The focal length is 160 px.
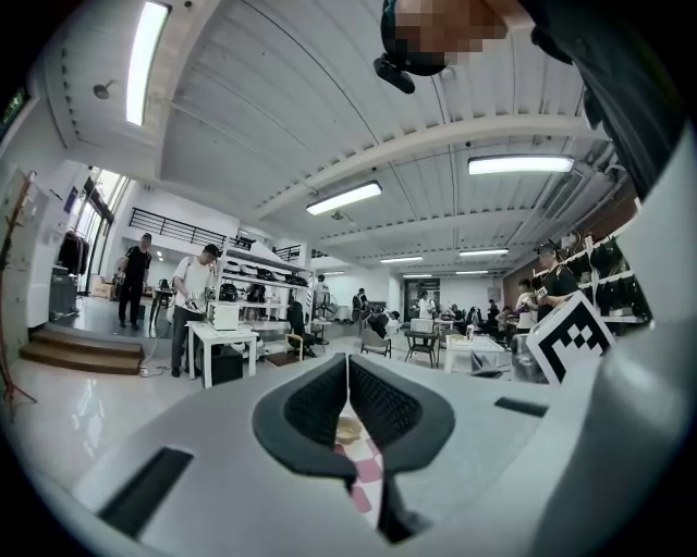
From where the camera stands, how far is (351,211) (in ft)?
9.898

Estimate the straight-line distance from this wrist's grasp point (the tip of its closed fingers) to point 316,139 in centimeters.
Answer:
209.9

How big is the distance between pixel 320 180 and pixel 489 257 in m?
5.418

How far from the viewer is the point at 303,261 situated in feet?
13.551

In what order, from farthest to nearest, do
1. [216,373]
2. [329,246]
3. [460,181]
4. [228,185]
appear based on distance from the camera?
1. [329,246]
2. [228,185]
3. [460,181]
4. [216,373]

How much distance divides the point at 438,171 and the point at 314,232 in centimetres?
314.3

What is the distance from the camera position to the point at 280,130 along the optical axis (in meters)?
1.308

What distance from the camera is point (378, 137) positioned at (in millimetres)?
1417

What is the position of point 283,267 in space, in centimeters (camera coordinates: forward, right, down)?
(332.4, -135.5, -19.6)

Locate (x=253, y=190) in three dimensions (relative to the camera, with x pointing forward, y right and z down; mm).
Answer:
(2338, -1582, -1434)

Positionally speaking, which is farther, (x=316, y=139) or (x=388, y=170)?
(x=388, y=170)

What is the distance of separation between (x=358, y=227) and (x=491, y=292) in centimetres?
491.3

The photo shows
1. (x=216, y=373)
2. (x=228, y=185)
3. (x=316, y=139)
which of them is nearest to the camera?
(x=216, y=373)

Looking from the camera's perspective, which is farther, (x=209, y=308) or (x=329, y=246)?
(x=329, y=246)

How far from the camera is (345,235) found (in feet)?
13.615

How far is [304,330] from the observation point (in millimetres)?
2712

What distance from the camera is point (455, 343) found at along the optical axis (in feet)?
5.284

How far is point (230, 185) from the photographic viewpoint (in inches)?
83.89

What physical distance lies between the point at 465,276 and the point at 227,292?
640.5cm

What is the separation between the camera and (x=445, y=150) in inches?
56.67

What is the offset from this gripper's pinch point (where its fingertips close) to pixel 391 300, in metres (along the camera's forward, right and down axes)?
(4.700, 1.310, 0.688)

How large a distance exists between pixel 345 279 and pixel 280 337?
2816 millimetres

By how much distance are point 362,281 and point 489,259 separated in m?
4.292

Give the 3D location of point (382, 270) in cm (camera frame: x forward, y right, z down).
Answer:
(493.4, 107.0, -18.4)

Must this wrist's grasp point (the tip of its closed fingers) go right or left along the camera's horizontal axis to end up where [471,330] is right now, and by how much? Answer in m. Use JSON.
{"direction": "right", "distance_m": 1.490}

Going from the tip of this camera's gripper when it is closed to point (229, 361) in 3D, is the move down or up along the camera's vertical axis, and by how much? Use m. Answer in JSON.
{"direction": "down", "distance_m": 0.867}

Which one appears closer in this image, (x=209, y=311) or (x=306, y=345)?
(x=209, y=311)
